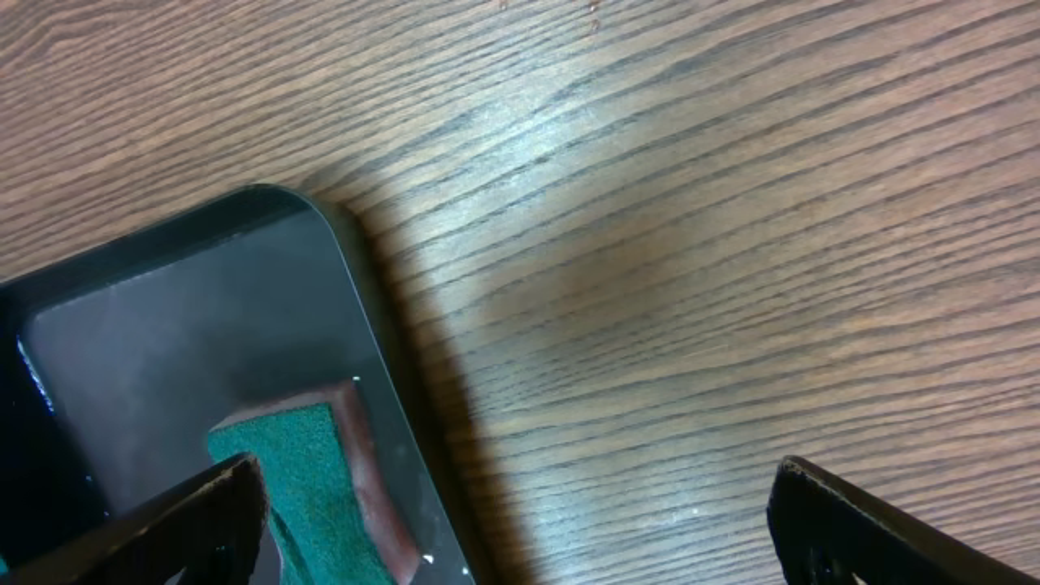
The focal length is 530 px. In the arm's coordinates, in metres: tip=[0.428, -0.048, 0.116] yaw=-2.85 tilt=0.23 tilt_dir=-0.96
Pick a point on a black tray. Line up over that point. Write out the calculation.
Black tray: at (218, 314)
Spot straight below the gripper: (539, 315)
Offset right in the picture ~ -0.138 m
Offset up in the picture ~ -0.003 m
Picture right, in the arm's axes = (cos(yaw), sin(yaw)) = (cos(-2.85), sin(-2.85)) = (-0.958, -0.287)
Picture up, in the arm's axes = (-sin(yaw), cos(yaw)) = (0.287, -0.958)
Move = offset right * picture right + offset up * picture up = -0.138 * (-0.958, -0.287) + (-0.003) * (0.287, -0.958) = (0.131, 0.042) m
Target = tip + move = (0.428, -0.048) + (0.131, 0.042) = (0.559, -0.006) m
Length of the move = sqrt(0.131**2 + 0.042**2) = 0.138 m
Lined up before moving (within 0.02 m)? 0.138 >= 0.02, so no
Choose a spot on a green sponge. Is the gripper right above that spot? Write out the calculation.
Green sponge: at (330, 554)
Spot straight below the gripper: (539, 315)
Offset right in the picture ~ -0.081 m
Offset up in the picture ~ -0.094 m
Picture right, in the arm's axes = (cos(yaw), sin(yaw)) = (cos(-2.85), sin(-2.85)) = (-0.958, -0.287)
Picture up, in the arm's axes = (-sin(yaw), cos(yaw)) = (0.287, -0.958)
Move = offset right * picture right + offset up * picture up = -0.081 * (-0.958, -0.287) + (-0.094) * (0.287, -0.958) = (0.051, 0.113) m
Target = tip + move = (0.428, -0.048) + (0.051, 0.113) = (0.479, 0.065) m
Length of the move = sqrt(0.051**2 + 0.113**2) = 0.124 m
Lined up (within 0.02 m)? 0.124 >= 0.02, so no
